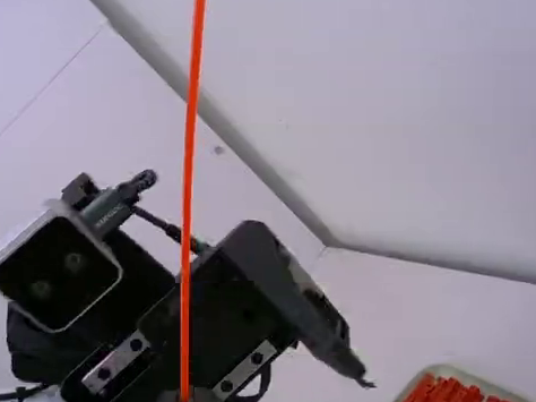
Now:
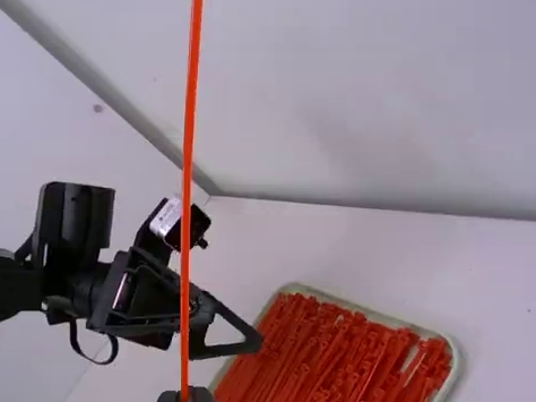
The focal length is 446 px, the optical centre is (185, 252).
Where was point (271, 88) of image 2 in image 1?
[436, 142]
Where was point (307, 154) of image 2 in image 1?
[465, 216]
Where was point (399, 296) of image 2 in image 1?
out of view
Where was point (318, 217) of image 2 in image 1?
[471, 288]
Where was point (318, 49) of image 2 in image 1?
[518, 102]
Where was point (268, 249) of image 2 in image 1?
[404, 317]
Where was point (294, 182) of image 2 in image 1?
[438, 244]
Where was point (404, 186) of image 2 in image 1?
out of view
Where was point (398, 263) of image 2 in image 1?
out of view
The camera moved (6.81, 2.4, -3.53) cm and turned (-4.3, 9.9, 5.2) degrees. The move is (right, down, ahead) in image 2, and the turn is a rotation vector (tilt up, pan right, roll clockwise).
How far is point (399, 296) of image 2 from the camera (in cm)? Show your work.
Same point in image 1: out of view, so can't triangulate
Estimated depth ≈ 45.6 cm
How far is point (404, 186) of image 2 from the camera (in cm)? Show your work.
Same point in image 1: out of view, so can't triangulate
Estimated depth ≈ 52.3 cm
